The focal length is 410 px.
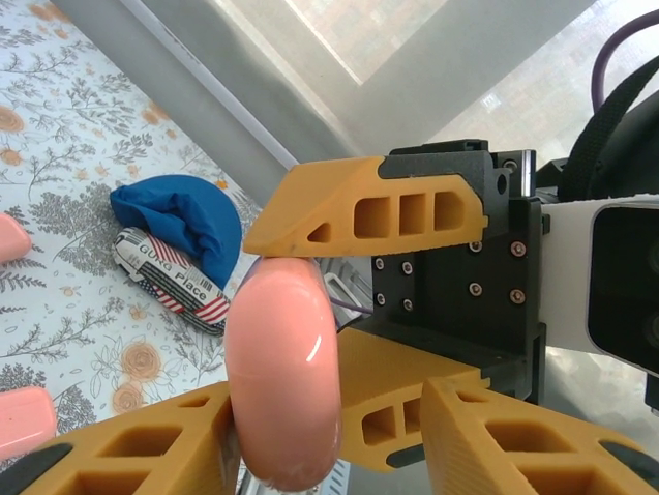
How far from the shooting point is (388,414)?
0.115 m

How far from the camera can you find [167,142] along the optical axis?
62.7 cm

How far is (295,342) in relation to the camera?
68 millimetres

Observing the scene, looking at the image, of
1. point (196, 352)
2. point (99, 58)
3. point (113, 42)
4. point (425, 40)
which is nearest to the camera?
point (196, 352)

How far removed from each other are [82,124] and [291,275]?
0.559 m

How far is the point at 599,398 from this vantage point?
914 mm

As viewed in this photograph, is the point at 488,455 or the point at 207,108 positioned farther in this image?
the point at 207,108

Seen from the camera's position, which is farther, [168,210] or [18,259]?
[168,210]

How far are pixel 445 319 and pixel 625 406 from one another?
3.384 feet

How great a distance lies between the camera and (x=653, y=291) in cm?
10.1

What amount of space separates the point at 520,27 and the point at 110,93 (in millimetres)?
646

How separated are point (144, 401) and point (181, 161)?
0.381 m

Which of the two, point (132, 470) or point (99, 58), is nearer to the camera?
point (132, 470)

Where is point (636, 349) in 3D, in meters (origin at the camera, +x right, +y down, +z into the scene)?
(0.081, 0.027, 0.107)

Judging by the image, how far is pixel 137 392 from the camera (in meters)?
0.367

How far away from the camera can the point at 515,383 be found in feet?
0.430

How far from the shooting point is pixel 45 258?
0.376 metres

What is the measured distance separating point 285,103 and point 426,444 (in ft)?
2.411

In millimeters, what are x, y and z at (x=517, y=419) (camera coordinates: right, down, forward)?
(33, 31, 72)

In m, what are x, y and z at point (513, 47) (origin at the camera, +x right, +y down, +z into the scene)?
(0.302, -0.328, 0.665)

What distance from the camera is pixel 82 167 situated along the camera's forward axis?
1.553 feet

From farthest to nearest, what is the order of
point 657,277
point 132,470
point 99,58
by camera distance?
point 99,58
point 657,277
point 132,470

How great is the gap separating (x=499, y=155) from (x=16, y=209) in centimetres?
43.5
